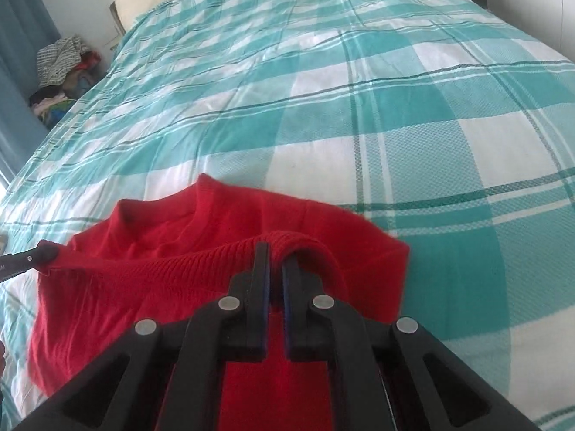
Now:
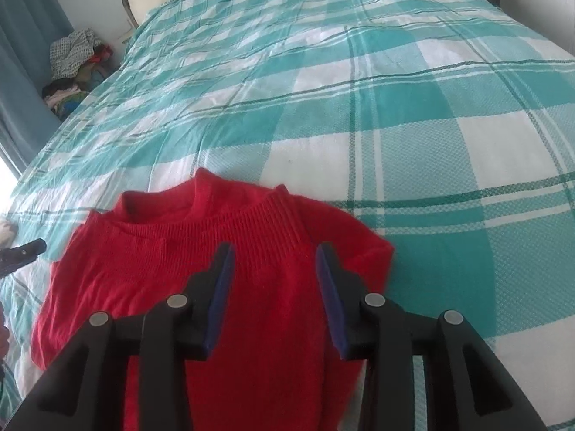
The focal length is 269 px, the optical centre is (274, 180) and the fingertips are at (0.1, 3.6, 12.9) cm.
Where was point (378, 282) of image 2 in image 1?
[395, 282]
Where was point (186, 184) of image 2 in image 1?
[187, 192]
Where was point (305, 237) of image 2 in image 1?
[318, 241]
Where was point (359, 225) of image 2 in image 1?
[372, 227]
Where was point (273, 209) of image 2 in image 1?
[283, 214]
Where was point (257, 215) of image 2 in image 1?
[265, 221]
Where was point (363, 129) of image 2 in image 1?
[366, 132]
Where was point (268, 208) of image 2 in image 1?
[276, 214]
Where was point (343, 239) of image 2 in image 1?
[358, 242]
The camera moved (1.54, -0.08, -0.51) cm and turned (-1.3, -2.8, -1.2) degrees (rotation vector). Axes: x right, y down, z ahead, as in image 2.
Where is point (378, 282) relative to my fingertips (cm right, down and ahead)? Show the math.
In image 1: (395, 282)
Lens distortion: too large to triangulate
Depth ~ 13.4 cm
Right of the camera ~ 5.8 cm
Down from the camera ~ 5.7 cm
Offset = (right, down, depth) - fingertips = (5.8, 5.7, 13.4) - (0.1, 3.6, 12.9) = (5.7, 2.1, 0.5) cm
Between the fingers? no
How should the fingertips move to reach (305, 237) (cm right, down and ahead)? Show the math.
In image 1: (318, 241)
Lens distortion: small
Corrected for the turn = (318, 241) rotated by (1.3, 2.8, 1.2) degrees = (330, 236)
Shift in x = 330 - 305 = 25 px
Pixels from centre = 330 - 274 = 56 px
Depth = (focal length * move right - pixels from centre * move ahead) / shift = (269 * 1.54 - 56 * (-0.51)) / 25 = (414.26 - (-28.56)) / 25 = 442.82 / 25 = 17.7 cm
Right of the camera = (x - centre x) * depth / focal length = (305 - 274) * 17.7 / 269 = 2.0 cm
Down from the camera = (y - centre y) * depth / focal length = (237 - 180) * 17.7 / 269 = 3.8 cm
Offset = (right, down, depth) - fingertips = (2.0, 3.8, 17.7) - (0.1, 3.6, 12.9) = (1.9, 0.2, 4.8) cm
Between the fingers? no
